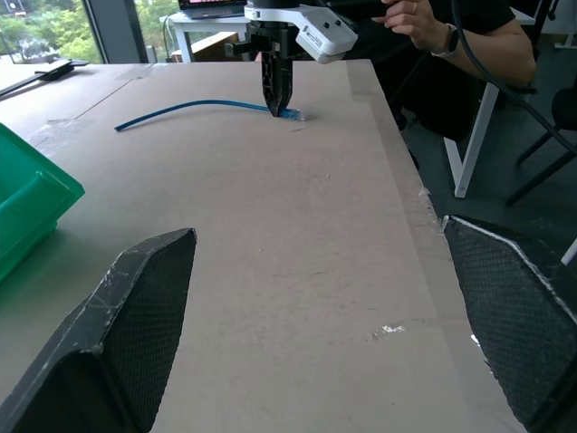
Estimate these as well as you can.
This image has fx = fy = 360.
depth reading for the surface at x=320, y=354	17.0 cm
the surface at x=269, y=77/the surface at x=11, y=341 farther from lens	the surface at x=269, y=77
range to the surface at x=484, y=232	8.1 cm
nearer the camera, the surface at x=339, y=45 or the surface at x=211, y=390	the surface at x=211, y=390
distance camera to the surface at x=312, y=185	29.4 cm
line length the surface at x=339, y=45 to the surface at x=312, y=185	13.5 cm
